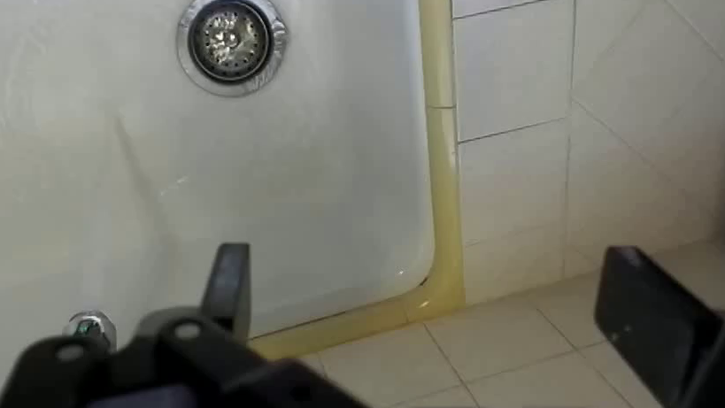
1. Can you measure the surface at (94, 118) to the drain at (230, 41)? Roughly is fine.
16 cm
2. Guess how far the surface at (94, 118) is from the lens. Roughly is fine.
64 cm
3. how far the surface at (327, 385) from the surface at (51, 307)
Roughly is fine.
65 cm
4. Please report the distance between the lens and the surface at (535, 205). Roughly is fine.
65 cm
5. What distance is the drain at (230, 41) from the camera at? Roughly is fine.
66 cm
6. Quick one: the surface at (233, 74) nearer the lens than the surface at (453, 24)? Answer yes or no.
no
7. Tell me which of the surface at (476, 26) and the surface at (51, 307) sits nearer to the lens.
the surface at (476, 26)
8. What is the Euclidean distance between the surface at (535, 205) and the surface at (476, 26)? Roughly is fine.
19 cm
